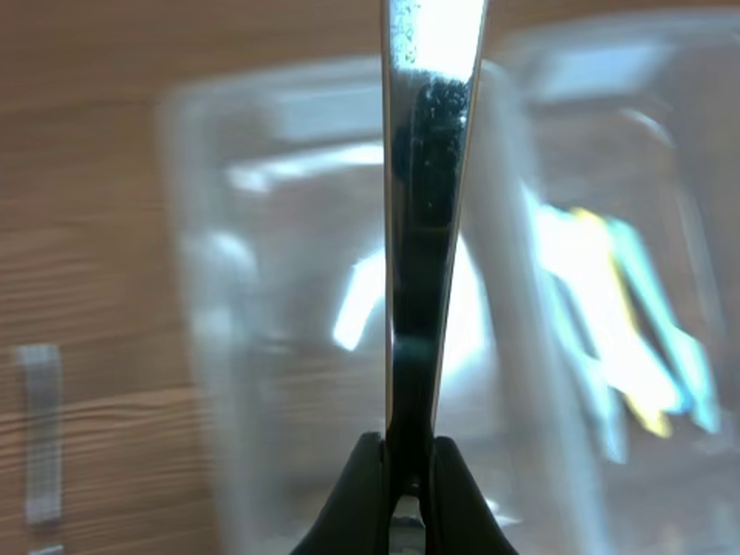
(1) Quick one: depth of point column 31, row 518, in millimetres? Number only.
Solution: 347
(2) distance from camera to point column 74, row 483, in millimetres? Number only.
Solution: 350
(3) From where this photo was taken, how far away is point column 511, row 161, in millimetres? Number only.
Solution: 382
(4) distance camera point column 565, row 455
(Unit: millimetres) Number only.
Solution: 362
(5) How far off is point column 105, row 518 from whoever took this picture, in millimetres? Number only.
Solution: 348
